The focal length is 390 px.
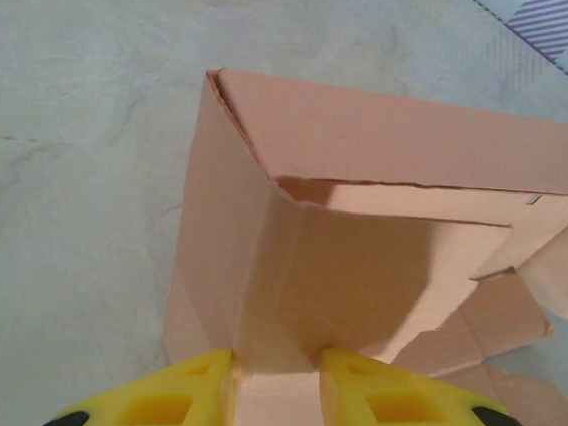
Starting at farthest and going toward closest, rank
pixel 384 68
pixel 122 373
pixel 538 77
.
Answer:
pixel 538 77 → pixel 384 68 → pixel 122 373

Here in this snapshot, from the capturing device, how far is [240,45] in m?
0.27

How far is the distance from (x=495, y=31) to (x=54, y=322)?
1.865ft

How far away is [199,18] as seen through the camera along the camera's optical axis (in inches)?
10.62

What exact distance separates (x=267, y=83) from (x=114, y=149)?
127 millimetres

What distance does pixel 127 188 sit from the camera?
0.566 ft

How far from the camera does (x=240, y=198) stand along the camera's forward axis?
0.07 meters

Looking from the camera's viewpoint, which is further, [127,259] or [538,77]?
[538,77]

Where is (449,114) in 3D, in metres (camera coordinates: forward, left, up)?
(0.098, -0.041, 0.024)

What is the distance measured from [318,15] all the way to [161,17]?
144 mm

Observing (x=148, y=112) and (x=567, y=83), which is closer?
(x=148, y=112)

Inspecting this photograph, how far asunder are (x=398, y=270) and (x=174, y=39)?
0.743 ft

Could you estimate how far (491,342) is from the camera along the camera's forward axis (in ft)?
0.60

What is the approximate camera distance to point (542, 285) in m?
0.15

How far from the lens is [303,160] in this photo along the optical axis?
6.4 centimetres

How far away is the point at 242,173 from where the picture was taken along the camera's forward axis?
67mm

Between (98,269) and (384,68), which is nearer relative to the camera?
(98,269)

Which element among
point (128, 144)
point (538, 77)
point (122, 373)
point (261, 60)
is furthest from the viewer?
point (538, 77)

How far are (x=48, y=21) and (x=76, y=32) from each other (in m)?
0.01

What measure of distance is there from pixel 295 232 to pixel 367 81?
273mm

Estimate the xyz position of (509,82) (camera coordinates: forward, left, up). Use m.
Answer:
(0.417, -0.236, 0.136)

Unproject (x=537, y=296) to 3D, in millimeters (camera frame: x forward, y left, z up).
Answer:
(155, -100, -33)

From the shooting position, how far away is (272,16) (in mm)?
309
